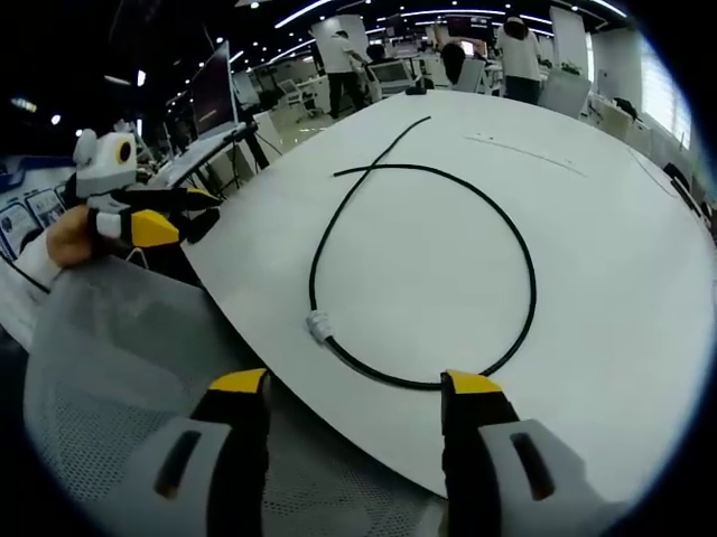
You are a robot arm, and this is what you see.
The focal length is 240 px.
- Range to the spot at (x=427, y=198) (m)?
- 0.33 m
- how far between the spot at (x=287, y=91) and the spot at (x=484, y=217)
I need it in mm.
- 4681 mm
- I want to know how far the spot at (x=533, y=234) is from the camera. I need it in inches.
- 9 in
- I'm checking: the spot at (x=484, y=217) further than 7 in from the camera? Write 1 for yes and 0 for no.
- 1
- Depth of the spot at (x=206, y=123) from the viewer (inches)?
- 20 in
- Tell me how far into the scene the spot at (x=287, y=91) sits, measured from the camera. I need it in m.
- 3.29 m
